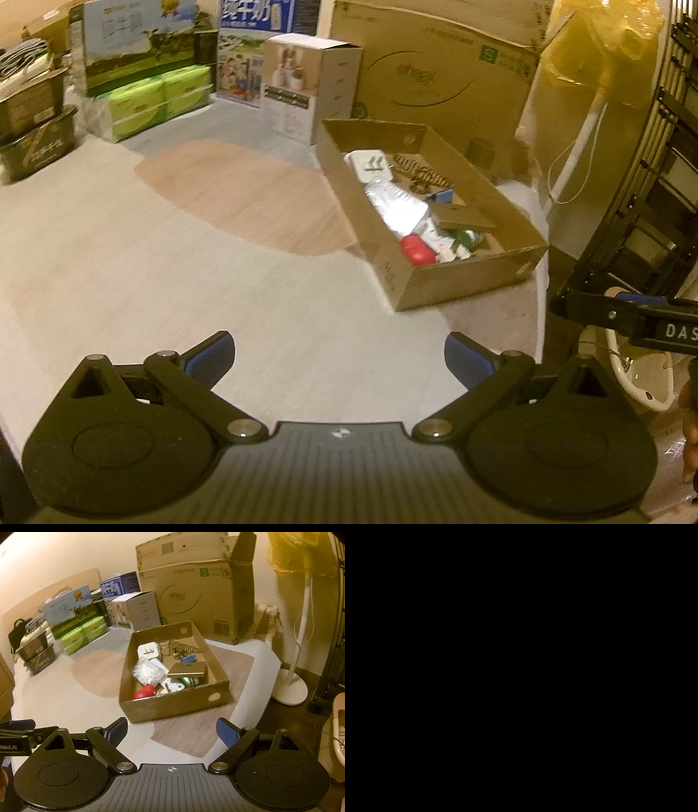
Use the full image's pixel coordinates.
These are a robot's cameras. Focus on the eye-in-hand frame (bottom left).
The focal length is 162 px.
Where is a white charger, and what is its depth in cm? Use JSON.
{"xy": [149, 651], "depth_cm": 46.0}
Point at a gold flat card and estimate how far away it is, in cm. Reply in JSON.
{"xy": [187, 670], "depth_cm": 38.5}
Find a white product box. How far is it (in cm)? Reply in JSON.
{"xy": [138, 610], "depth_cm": 54.4}
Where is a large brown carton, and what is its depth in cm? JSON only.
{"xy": [198, 594], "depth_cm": 45.3}
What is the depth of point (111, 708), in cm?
36.9
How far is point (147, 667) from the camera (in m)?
0.405
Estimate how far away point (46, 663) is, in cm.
64.5
